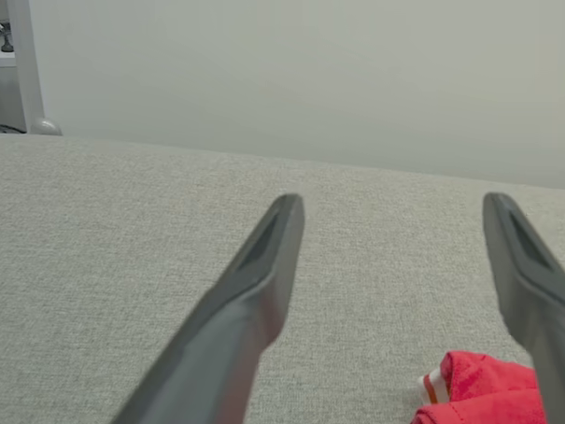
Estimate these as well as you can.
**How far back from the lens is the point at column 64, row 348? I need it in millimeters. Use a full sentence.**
The camera sees the point at column 64, row 348 at a depth of 263mm.

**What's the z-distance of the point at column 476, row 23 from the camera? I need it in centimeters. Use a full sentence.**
From where the picture was taken, the point at column 476, row 23 is about 57.8cm away.

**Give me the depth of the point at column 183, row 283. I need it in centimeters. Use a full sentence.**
The point at column 183, row 283 lies at roughly 30.4cm from the camera.

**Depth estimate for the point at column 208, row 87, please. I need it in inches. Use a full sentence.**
The point at column 208, row 87 appears at a camera distance of 27.1in.

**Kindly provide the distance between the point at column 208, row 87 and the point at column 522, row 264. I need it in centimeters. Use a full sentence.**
In the real scene, the point at column 208, row 87 and the point at column 522, row 264 are separated by 65.7cm, point to point.

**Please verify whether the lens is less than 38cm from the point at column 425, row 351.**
Yes

